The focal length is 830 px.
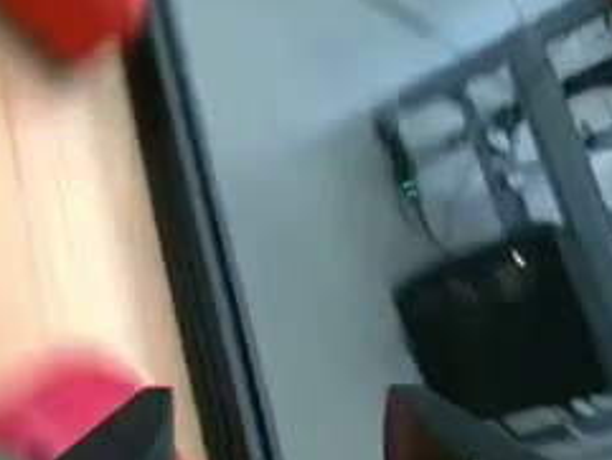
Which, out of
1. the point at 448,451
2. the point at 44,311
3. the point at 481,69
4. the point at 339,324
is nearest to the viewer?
the point at 448,451

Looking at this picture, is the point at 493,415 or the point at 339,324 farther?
the point at 493,415

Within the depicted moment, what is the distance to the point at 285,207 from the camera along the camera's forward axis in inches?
79.92

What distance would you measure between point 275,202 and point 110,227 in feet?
5.615

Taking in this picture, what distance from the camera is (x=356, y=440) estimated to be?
6.315ft

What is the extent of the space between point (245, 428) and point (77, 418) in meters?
0.090

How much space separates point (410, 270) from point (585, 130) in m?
0.757

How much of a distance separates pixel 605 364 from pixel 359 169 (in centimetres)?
84.6

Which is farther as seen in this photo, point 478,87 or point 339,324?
point 478,87

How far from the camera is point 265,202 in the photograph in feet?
6.438

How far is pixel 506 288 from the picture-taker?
2183mm

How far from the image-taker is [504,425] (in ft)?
7.428

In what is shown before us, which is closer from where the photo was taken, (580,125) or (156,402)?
(156,402)

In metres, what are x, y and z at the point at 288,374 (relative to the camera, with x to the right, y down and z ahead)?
(-0.043, 0.315, 1.786)

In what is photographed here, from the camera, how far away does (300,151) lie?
2.202 metres

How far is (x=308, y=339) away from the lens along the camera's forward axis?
1901 mm

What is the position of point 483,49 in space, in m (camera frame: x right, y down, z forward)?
(0.521, -0.536, 2.586)

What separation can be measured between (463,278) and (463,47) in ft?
5.614

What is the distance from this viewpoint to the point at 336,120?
2.455m

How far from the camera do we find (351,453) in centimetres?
188.5

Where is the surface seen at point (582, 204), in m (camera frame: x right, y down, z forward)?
(0.733, -0.064, 2.330)

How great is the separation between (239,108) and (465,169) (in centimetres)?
97.5

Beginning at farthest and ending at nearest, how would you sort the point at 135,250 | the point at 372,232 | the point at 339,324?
1. the point at 372,232
2. the point at 339,324
3. the point at 135,250
